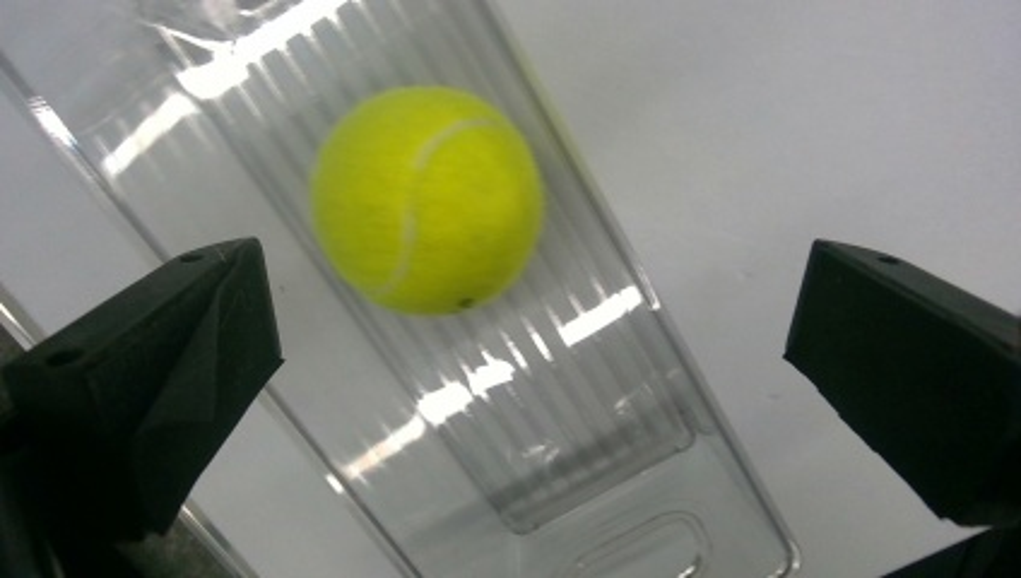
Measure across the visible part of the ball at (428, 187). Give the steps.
Real size ≈ 6.6 cm
Opposite edges: (428, 87), (428, 314)
Size in the image = 314 - 87 = 227 px
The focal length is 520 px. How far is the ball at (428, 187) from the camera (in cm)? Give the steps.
Depth = focal length × real size / size in the image = 520 × 6.6 / 227 = 15.1 cm
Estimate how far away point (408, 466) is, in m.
0.221
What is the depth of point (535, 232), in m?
0.164
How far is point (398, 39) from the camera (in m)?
0.180
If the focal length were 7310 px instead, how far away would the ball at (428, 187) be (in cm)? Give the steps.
Depth = focal length × real size / size in the image = 7310 × 6.6 / 227 = 212.5 cm
